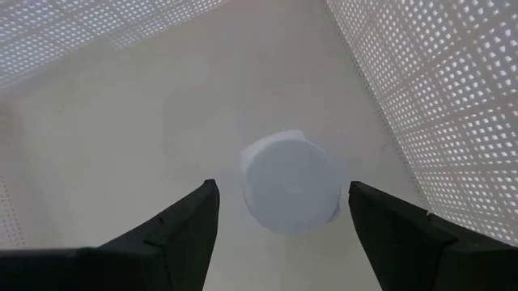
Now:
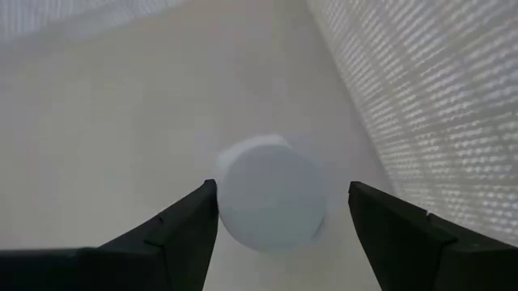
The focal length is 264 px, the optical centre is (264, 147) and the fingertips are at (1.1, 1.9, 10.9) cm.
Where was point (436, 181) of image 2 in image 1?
[456, 168]
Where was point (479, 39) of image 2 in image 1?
[487, 32]
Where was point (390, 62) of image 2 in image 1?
[405, 58]
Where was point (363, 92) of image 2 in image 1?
[382, 86]
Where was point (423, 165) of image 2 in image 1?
[442, 153]
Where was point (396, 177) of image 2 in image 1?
[417, 166]
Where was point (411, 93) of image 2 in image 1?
[427, 84]
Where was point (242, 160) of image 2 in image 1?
[262, 155]
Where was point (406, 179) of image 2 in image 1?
[426, 168]
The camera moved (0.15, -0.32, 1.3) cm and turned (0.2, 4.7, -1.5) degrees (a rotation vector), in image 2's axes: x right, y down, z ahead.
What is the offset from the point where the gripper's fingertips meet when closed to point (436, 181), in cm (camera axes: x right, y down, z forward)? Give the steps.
Match in image 1: (456, 168)
Lens distortion: small
Corrected for the turn = (456, 168) rotated by (-0.2, -4.7, 1.5) degrees = (424, 172)
Parallax in x = 424 - 436 = -12 px
Pixels from centre = 424 - 264 = 160 px
Depth = (focal length * move right - pixels from centre * move ahead) / parallax = (264 * 0.15 - 160 * 1.3) / (-12) = (39.6 - 208) / (-12) = -168.4 / (-12) = 14.0 cm
Right of the camera = (x - centre x) * depth / focal length = (436 - 264) * 14.0 / 264 = 9.1 cm
Down from the camera = (y - centre y) * depth / focal length = (181 - 147) * 14.0 / 264 = 1.8 cm
Offset = (right, down, depth) - fingertips = (9.1, 1.8, 14.0) - (1.1, 1.9, 10.9) = (8.0, -0.1, 3.1) cm
If I closed now, would that point be between the fingertips? no
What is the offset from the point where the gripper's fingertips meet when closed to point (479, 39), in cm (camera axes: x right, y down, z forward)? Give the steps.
Match in image 1: (487, 32)
Lens distortion: small
Corrected for the turn = (487, 32) rotated by (-0.2, -4.7, 1.5) degrees = (455, 45)
Parallax in x = 455 - 479 = -24 px
Pixels from centre = 455 - 264 = 191 px
Depth = (focal length * move right - pixels from centre * move ahead) / parallax = (264 * 0.15 - 191 * 1.3) / (-24) = (39.6 - 248.3) / (-24) = -208.7 / (-24) = 8.7 cm
Right of the camera = (x - centre x) * depth / focal length = (479 - 264) * 8.7 / 264 = 7.1 cm
Down from the camera = (y - centre y) * depth / focal length = (39 - 147) * 8.7 / 264 = -3.6 cm
Offset = (right, down, depth) - fingertips = (7.1, -3.6, 8.7) - (1.1, 1.9, 10.9) = (6.0, -5.5, -2.2) cm
If I closed now, would that point be between the fingertips? no
